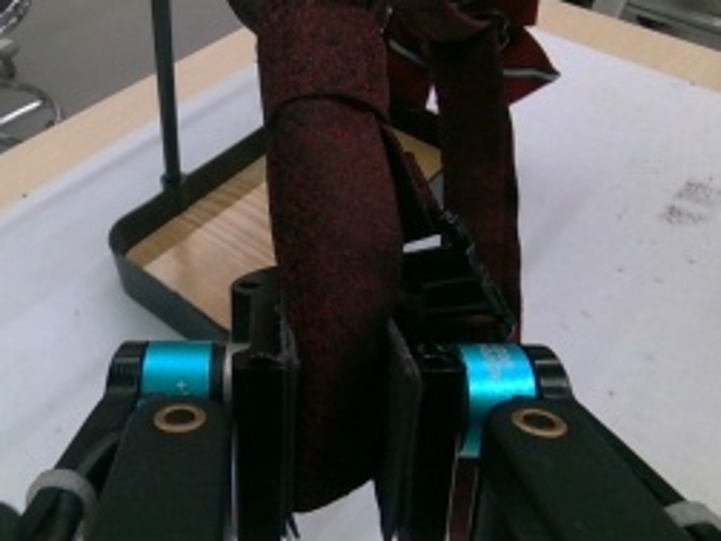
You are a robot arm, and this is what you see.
the point at [347, 196] depth: 78 millimetres.
camera range to the point at [556, 95]: 465 millimetres.
depth of the point at [636, 190]: 401 millimetres.
camera depth of the point at [573, 259]: 352 millimetres.
camera range to the point at [582, 184]: 398 millimetres.
camera-nearest of the point at [78, 90] and the point at [607, 70]: The point at [607, 70].
